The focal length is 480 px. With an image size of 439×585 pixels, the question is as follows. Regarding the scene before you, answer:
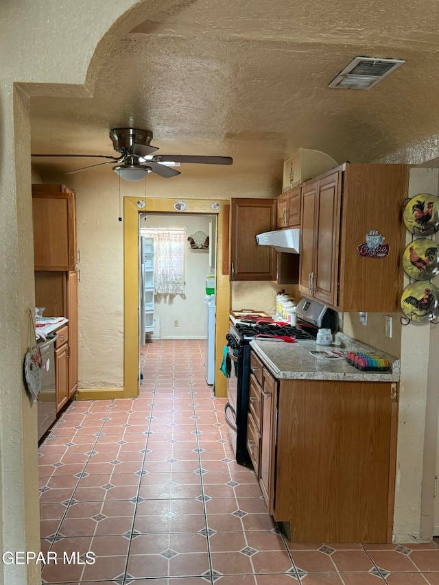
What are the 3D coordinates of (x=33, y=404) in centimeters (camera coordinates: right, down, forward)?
(-56, 34, 143)

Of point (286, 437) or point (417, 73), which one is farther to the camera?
point (286, 437)

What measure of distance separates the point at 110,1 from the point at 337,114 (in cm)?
179

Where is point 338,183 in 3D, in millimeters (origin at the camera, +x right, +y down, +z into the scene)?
(641, -587, 2561)

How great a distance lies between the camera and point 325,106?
8.45 ft

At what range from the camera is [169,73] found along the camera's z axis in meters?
2.17

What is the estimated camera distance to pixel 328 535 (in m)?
2.62

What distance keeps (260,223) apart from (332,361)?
1853 mm

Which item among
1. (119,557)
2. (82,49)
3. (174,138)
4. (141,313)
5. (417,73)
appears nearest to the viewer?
(82,49)

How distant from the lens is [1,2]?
1218 millimetres

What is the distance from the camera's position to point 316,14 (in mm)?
1501

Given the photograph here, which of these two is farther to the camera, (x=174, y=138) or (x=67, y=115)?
(x=174, y=138)

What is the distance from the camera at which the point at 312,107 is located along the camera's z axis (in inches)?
103

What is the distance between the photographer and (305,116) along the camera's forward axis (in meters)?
2.77

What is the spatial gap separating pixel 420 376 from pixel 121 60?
7.06 ft

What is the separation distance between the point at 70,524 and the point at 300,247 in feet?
7.66

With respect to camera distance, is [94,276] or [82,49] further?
[94,276]

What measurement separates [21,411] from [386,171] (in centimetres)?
207

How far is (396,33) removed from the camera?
1620 millimetres

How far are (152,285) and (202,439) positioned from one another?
4.37 m

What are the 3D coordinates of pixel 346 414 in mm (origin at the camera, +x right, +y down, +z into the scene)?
(696, 667, 2600)

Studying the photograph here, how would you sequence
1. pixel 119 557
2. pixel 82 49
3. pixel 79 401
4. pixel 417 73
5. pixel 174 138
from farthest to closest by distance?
1. pixel 79 401
2. pixel 174 138
3. pixel 119 557
4. pixel 417 73
5. pixel 82 49

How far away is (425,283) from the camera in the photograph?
8.15ft
